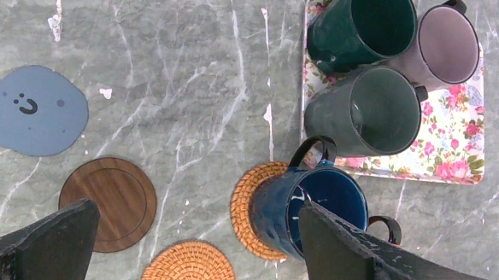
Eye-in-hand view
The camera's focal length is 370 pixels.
**In the approach direction, what's the distance between the fingertips and the tan woven coaster near (188, 277)?**
2.5 in

**Relative to the hand, does the tan woven coaster near (188, 277) fall on the left or right?**
left

**The dark green cup near (373, 24): still ahead of the fingertips after they advance 20 in in the direction they face? (yes/no)**
no

**Along the approach direction, how far is the dark brown coaster near (107, 181) past the fingertips?**
5.0 in

**How far are the tips of the gripper jaws from the navy cup near (321, 183)?**
9.8 in

**How far should the end effector advance along its axis to be level with the grey-blue coaster near (34, 109)?**
6.7 in

**Which direction, left or right, aligns the end effector with the dark green cup near (373, 24)?**
right

